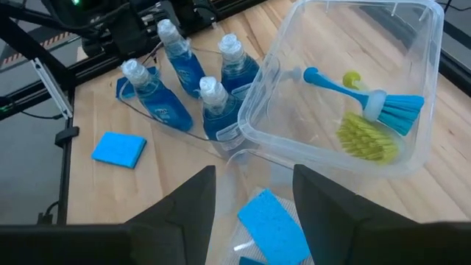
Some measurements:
Query: Which vertical line of a 3x3 composition grid lies closer to the blue sponge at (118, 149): right or left?
Result: Left.
Query: Which side, right or left, should the arm veer to deliberately nudge the blue sponge?
Result: Left.
